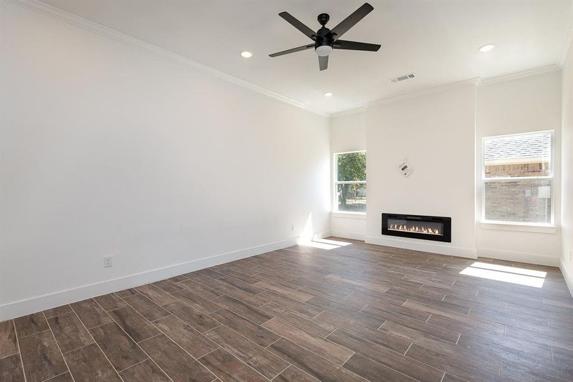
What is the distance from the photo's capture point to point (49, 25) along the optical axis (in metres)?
2.68

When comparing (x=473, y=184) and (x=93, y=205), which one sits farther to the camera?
(x=473, y=184)

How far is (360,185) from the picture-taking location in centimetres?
621

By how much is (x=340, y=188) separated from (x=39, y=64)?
5495 millimetres

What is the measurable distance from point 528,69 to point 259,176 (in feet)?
14.5

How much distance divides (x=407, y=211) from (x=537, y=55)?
289 cm

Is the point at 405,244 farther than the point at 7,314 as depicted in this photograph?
Yes

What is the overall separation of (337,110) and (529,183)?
12.2 feet

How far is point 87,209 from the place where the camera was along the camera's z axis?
290 cm

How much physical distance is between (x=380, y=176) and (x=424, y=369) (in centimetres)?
421

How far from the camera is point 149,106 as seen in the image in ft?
11.1

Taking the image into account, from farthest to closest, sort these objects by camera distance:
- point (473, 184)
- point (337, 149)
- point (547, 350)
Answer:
point (337, 149), point (473, 184), point (547, 350)

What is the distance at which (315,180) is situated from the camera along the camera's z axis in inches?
243

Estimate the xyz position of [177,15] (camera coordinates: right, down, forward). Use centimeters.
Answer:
(-110, -178, 280)

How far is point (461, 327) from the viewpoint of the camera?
7.56ft

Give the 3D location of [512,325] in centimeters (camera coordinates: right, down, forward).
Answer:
(192, 114, 234)

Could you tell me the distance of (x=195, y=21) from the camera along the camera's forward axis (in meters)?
2.90

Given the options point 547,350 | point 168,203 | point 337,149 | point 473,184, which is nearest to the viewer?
point 547,350

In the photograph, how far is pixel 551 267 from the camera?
3.98 m

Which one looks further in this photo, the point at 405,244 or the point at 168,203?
the point at 405,244

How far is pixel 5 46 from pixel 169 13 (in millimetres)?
1451

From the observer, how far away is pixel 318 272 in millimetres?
3807

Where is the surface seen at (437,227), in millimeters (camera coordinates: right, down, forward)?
(2672, 650, 4902)
